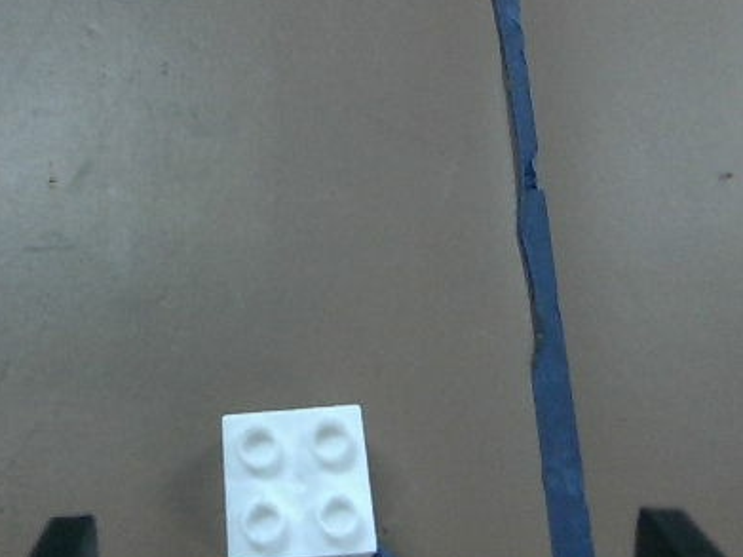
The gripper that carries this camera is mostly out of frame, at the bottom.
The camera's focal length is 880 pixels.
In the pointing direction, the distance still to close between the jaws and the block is 3cm.
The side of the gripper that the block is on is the left.
